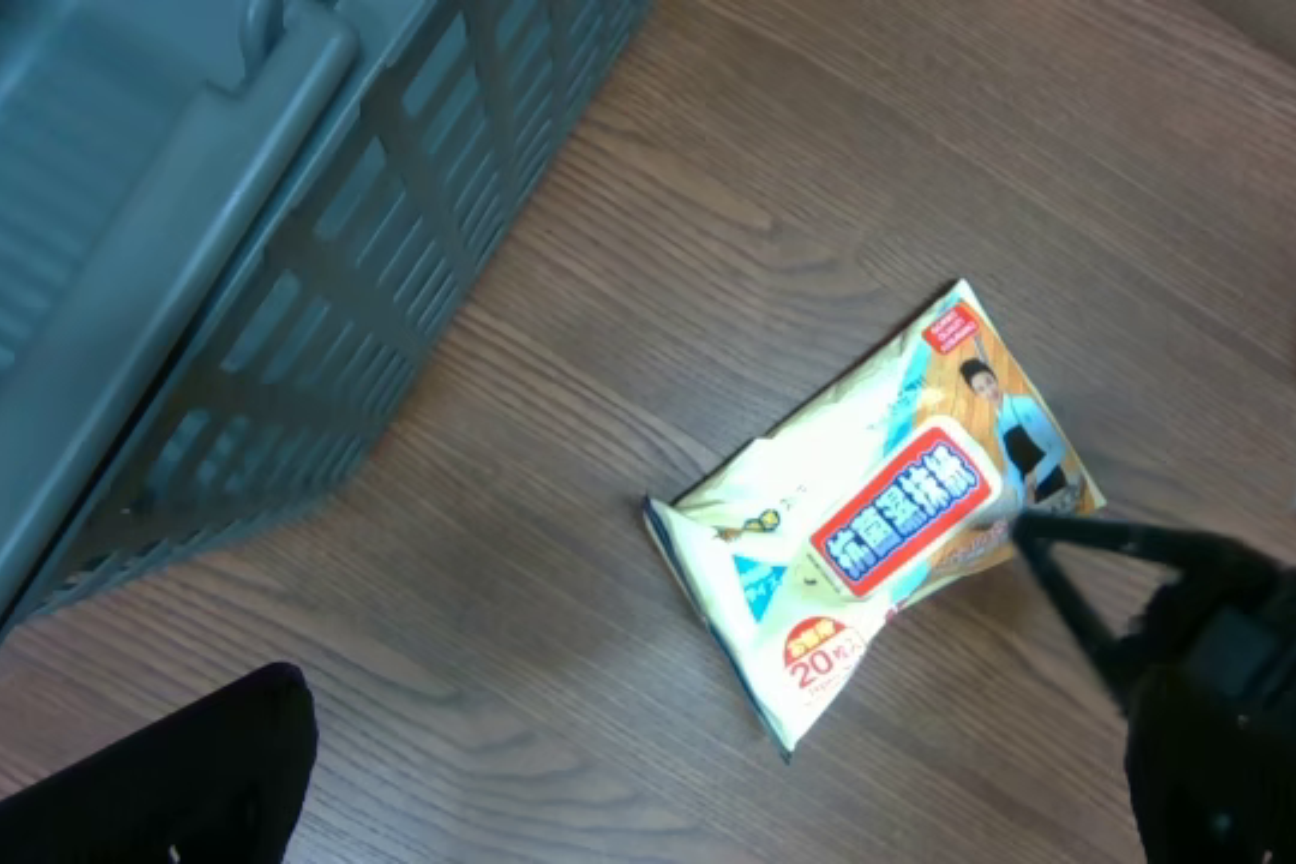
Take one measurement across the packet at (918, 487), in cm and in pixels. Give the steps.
True size ≈ 19.7 cm
Edge pixels: (710, 632), (1040, 404)
Apparent size = √((1040 − 710)² + (632 − 404)²) = 401 px
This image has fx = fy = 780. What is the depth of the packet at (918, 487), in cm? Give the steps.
Distance = focal length × true size ÷ apparent size = 780 × 19.7 ÷ 401 = 38.3 cm
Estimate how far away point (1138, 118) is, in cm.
44.1
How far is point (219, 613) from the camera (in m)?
0.362
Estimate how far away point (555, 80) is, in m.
0.287
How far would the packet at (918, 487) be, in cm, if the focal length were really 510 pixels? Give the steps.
Distance = focal length × true size ÷ apparent size = 510 × 19.7 ÷ 401 = 25.1 cm
